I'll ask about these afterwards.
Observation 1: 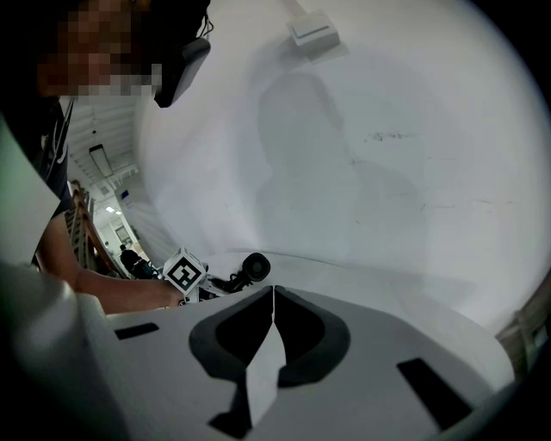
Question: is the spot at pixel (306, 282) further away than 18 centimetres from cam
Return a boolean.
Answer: True

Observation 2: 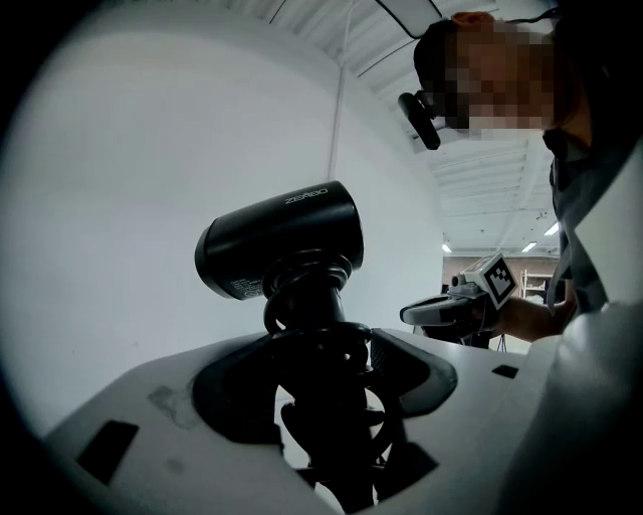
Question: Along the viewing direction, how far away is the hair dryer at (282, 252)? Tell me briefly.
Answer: 10.2 centimetres, roughly.

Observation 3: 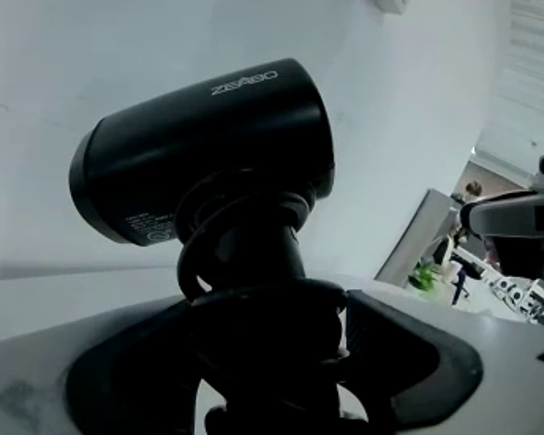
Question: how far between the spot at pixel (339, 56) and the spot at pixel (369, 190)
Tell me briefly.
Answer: Roughly 38.2 centimetres in a straight line.

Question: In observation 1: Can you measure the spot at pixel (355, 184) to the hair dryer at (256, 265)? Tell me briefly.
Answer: roughly 31.8 centimetres

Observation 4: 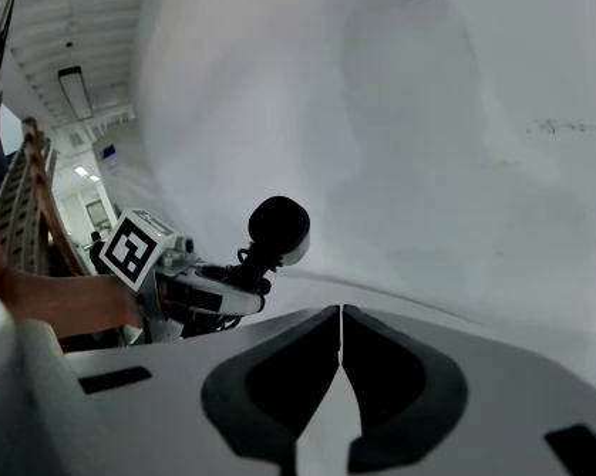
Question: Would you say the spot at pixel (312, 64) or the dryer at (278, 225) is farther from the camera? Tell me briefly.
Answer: The spot at pixel (312, 64) is more distant.

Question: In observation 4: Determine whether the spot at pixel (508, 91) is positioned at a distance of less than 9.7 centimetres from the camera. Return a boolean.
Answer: False

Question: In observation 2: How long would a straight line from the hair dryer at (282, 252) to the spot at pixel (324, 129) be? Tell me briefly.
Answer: Just about 68.5 centimetres.

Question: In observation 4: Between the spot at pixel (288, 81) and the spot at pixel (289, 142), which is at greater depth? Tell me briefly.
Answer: Looks like the spot at pixel (289, 142).

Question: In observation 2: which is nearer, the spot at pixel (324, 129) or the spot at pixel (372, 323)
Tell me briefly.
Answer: The spot at pixel (324, 129) is in front.

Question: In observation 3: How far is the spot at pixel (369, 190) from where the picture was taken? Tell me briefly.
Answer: The camera is 62.8 centimetres from the spot at pixel (369, 190).

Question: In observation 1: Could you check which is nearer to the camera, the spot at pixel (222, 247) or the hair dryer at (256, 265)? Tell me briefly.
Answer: The hair dryer at (256, 265), it seems.

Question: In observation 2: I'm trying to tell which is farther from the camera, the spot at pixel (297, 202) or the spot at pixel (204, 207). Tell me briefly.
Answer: That would be the spot at pixel (204, 207).

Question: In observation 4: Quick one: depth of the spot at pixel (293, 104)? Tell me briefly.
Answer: That's 40.6 centimetres.

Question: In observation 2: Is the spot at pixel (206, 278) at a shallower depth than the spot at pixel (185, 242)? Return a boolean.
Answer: True

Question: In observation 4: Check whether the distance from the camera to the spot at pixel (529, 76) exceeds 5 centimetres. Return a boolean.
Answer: True

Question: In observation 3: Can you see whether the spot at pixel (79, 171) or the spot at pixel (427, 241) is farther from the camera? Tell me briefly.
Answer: Probably the spot at pixel (427, 241).

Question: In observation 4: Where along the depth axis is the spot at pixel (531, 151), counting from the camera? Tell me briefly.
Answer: Depth: 15.1 centimetres.

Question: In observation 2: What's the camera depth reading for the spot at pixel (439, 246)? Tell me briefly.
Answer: Roughly 154.5 centimetres from the viewpoint.

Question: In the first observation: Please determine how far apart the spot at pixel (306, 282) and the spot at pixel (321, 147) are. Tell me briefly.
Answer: Estimated: 39.5 centimetres.

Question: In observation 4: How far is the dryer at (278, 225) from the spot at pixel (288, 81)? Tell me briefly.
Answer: ~33.1 centimetres

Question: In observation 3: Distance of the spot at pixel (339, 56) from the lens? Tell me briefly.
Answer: I'd estimate 34.2 centimetres.

